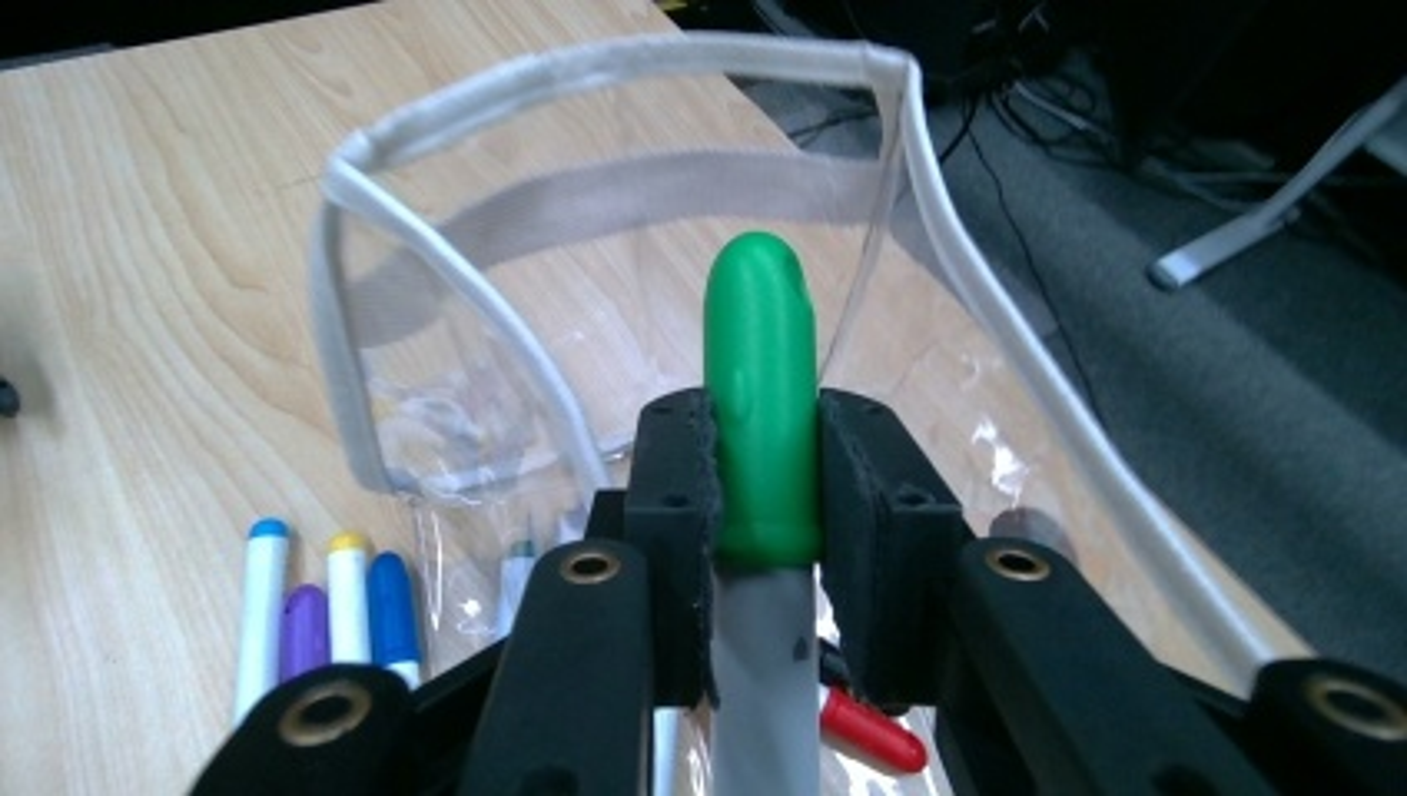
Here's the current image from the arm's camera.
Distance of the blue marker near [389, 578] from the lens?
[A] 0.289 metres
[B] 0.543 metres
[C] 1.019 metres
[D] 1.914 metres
A
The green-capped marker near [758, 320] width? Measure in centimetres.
1.5 centimetres
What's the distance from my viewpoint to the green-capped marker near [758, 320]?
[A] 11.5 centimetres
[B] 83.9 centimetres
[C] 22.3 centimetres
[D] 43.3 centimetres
A
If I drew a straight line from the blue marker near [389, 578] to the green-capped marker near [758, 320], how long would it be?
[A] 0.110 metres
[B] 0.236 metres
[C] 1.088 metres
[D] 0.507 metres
B
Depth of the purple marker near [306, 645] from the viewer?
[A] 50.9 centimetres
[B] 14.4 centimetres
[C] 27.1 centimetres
C
